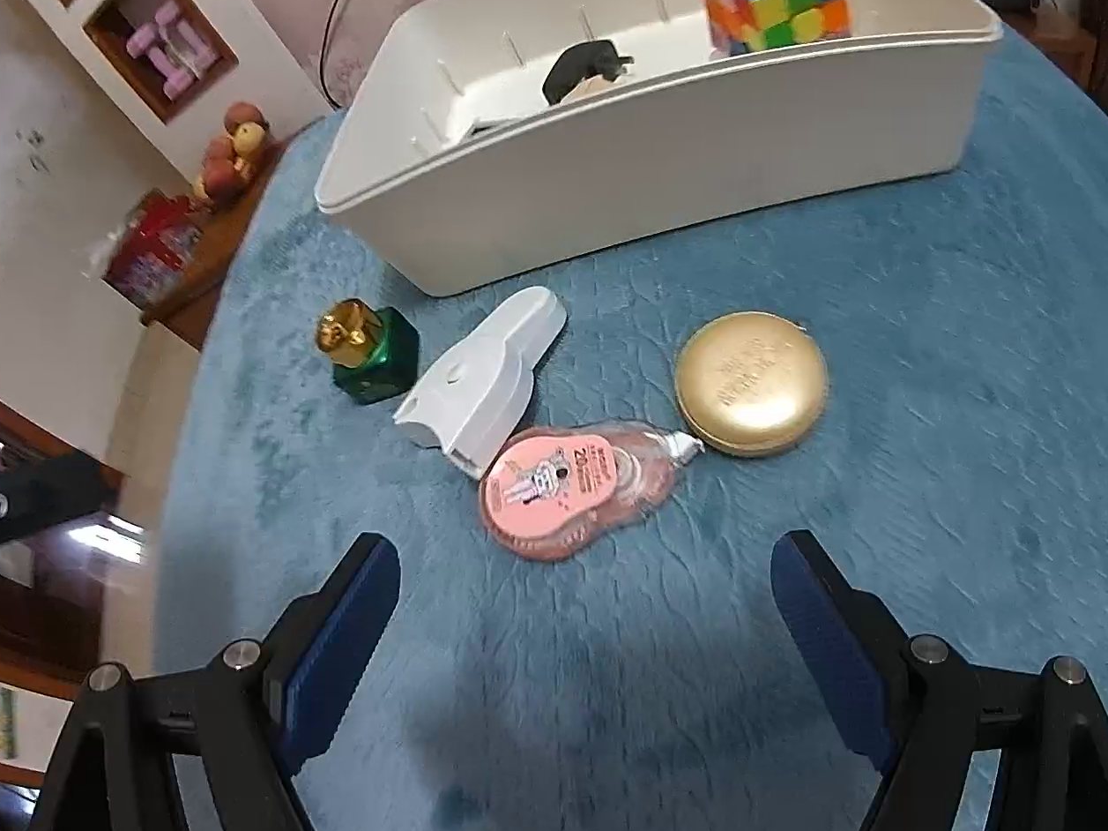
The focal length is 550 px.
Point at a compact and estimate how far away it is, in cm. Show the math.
Pixel: (750, 383)
Edge pixels: (674, 385), (829, 385)
Size in pixels = 829 - 674 = 155 px
Physical size ≈ 5.3 cm
Distance = focal length * physical size / size in pixels = 550 * 5.3 / 155 = 18.8 cm
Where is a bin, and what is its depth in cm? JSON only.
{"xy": [667, 165], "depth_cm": 20.0}
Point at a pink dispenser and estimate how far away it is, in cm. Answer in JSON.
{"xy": [569, 488], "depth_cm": 17.8}
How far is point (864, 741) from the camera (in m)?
0.061
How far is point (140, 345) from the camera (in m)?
1.681
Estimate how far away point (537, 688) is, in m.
0.164
